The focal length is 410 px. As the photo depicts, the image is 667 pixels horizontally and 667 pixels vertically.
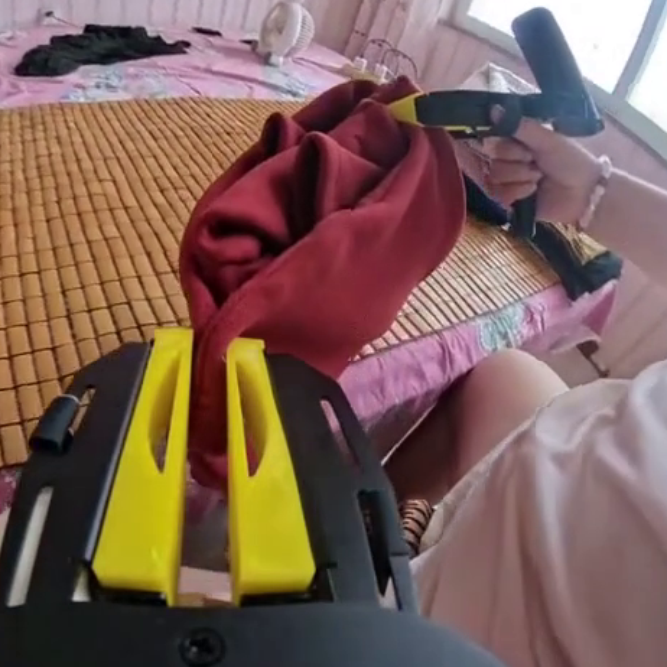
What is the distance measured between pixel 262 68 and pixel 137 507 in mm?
1612

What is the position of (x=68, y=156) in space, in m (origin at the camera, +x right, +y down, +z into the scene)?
(-0.466, -0.332, 0.587)

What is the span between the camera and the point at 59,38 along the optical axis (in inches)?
38.44

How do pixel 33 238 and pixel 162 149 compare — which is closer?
pixel 33 238

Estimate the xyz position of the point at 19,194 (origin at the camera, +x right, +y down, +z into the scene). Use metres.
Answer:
(-0.481, -0.227, 0.483)

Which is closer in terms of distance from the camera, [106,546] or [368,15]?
[106,546]

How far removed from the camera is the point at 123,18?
142.6 cm

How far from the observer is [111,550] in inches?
2.19

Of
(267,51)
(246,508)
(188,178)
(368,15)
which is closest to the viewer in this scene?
(246,508)

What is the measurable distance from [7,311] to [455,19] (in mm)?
2690

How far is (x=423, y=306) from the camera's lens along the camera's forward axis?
2.146ft

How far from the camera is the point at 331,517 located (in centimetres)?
7.3

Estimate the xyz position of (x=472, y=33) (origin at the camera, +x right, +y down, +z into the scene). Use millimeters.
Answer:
(884, -1607, 1884)

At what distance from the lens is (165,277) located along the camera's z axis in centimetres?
49.0

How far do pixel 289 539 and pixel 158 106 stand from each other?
105.6cm

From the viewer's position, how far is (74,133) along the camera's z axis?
0.644m

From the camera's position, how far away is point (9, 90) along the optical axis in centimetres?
70.5

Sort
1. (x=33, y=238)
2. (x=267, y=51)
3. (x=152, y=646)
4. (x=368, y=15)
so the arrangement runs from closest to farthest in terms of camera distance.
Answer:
(x=152, y=646) < (x=33, y=238) < (x=267, y=51) < (x=368, y=15)

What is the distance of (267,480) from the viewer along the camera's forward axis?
0.253 feet

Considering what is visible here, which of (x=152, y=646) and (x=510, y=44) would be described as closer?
(x=152, y=646)

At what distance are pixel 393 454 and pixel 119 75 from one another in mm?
1224

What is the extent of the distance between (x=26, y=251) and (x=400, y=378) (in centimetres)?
54.0

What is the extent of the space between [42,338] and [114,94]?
817 mm
